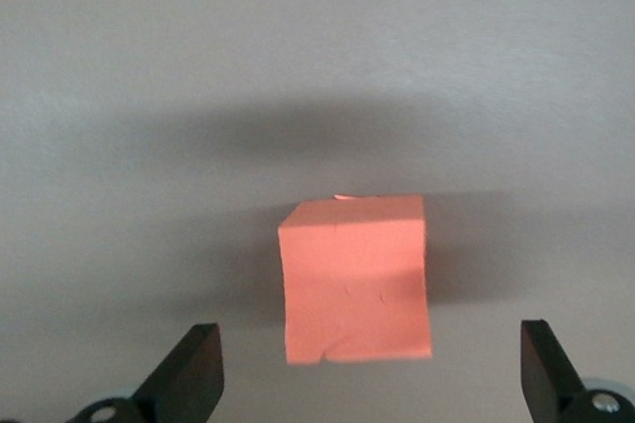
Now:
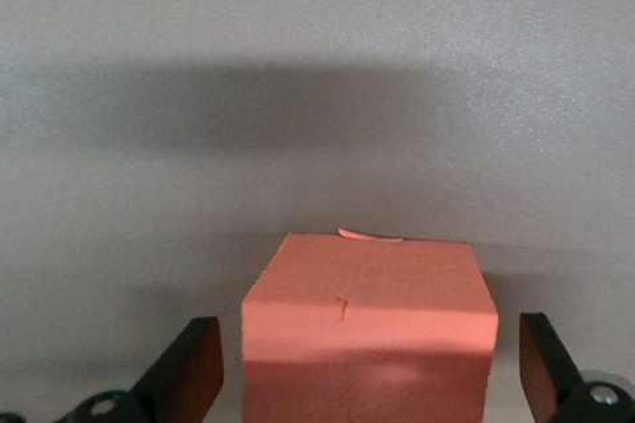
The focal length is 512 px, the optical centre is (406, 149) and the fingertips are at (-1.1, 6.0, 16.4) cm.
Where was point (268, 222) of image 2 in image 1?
[285, 196]
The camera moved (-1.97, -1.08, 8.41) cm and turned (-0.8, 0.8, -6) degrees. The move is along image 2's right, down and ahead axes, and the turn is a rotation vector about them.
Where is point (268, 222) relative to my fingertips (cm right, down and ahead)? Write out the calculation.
In image 1: (285, 196)
Lens distortion: small
With the camera's turn undone = (285, 196) rotated by (0.8, -0.8, 6) degrees = (274, 176)
Shift in y = 176 − 222 = -46 px
Pixels from centre = 176 − 149 = 27 px
Depth = (focal length × move down − pixels from centre × move ahead) / shift = (512 × (-1.08) − 27 × 8.41) / (-46) = (-552.96 − 227.07) / (-46) = -780.03 / (-46) = 17.0 cm
Right of the camera = (x − centre x) × depth / focal length = (268 − 406) × 17.0 / 512 = -4.6 cm
Down from the camera = (y − centre y) × depth / focal length = (222 − 149) × 17.0 / 512 = 2.4 cm
Offset = (right, down, depth) − fingertips = (-4.6, 2.4, 17.0) − (-1.1, 6.0, 16.4) = (-3.5, -3.6, 0.6) cm
Would closing now pinch that exact spot? no
